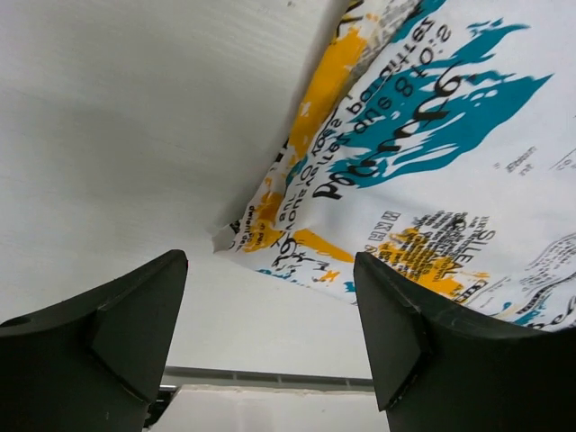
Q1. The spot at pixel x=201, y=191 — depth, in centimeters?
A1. 18.0 centimeters

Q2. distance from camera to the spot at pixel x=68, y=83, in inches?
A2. 5.3 inches

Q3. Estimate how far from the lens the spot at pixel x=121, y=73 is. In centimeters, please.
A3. 13.5 centimeters

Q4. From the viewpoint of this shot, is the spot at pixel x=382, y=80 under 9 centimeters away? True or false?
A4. false

